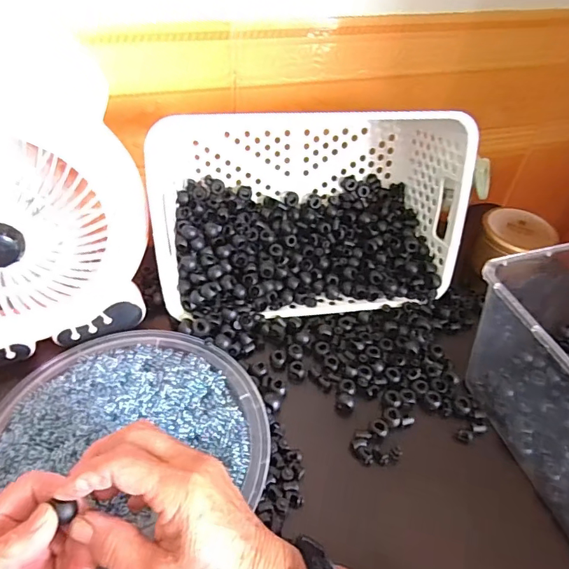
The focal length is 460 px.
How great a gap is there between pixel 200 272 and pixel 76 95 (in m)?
0.199

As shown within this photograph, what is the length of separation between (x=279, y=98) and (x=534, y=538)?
1.587 ft

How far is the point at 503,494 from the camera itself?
39.2 centimetres

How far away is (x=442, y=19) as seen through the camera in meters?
0.507

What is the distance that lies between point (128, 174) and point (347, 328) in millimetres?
269

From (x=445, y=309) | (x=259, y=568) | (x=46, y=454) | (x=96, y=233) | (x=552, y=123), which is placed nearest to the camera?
(x=259, y=568)

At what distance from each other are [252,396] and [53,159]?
26.2 centimetres

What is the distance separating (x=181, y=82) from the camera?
1.515 feet

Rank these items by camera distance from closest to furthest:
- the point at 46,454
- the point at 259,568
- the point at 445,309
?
the point at 259,568 < the point at 46,454 < the point at 445,309

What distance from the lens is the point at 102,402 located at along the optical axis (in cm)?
39.7

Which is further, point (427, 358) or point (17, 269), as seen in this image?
point (427, 358)

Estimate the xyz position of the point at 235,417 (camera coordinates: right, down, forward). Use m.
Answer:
(-0.044, 0.119, 0.409)

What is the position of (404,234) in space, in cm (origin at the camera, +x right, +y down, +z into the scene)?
(14.1, -5.9, 53.5)

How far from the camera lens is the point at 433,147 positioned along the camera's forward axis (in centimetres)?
50.0

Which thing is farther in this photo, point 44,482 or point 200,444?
point 200,444

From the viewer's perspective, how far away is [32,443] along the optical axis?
0.373m

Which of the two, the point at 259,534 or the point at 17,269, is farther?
the point at 17,269

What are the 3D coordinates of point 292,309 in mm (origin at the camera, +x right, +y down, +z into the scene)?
(9, 27, 496)

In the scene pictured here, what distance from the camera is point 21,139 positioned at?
35.0cm

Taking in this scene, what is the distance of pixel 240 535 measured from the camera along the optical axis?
0.832 ft

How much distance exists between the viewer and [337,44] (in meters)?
0.489

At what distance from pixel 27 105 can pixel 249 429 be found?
0.315m

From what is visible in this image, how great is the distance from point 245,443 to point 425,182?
34.8 cm
